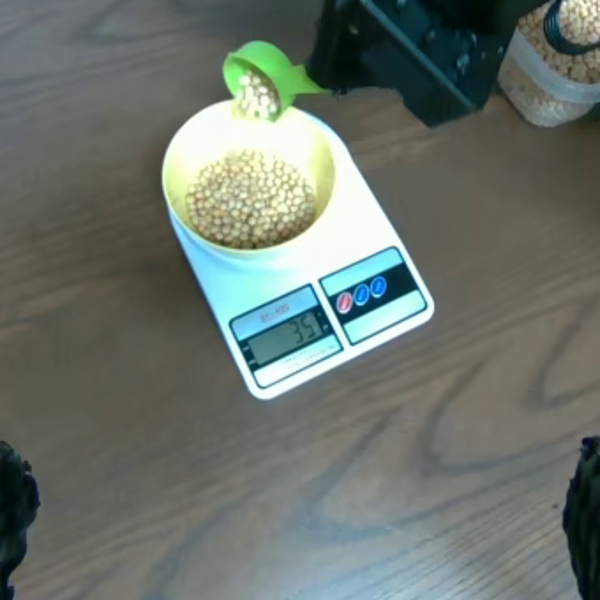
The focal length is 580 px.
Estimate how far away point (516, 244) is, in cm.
46.9
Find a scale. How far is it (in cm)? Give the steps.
Position in the image: (311, 300)
Edge pixels: (220, 104), (348, 360)
Size in pixels = sqrt((348 - 220)^2 + (360 - 104)^2) = 286 px
Actual size: about 20.4 cm
Distance from the camera = focal length * actual size / size in pixels = 580 * 20.4 / 286 = 41.4 cm
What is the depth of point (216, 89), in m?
0.510
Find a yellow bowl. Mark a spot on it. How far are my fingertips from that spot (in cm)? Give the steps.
Where the fingertips would meet: pixel (300, 486), depth: about 9.5 cm
Yellow bowl: pixel (217, 133), depth: about 41.4 cm
Ahead = object depth - fingertip depth = 41.4 - 9.5 = 31.9 cm
Right of the fingertips: about -6.3 cm
Down from the fingertips: about -14.2 cm
Total distance = sqrt(ahead^2 + right^2 + down^2) = sqrt(31.9^2 + (-6.3)^2 + (-14.2)^2) = 35.5 cm
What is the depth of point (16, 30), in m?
0.522
